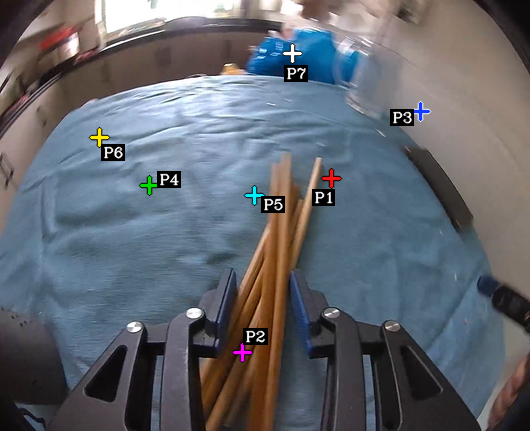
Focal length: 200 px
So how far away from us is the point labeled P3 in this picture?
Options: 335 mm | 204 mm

335 mm

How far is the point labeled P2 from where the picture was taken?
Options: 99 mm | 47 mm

99 mm

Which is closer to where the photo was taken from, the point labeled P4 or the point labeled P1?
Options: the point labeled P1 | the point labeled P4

the point labeled P4

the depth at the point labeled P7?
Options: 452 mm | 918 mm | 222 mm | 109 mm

452 mm

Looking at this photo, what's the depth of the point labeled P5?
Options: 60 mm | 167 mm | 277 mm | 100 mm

167 mm

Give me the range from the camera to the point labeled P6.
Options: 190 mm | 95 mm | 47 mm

190 mm

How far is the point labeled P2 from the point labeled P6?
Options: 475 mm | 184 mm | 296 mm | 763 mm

296 mm

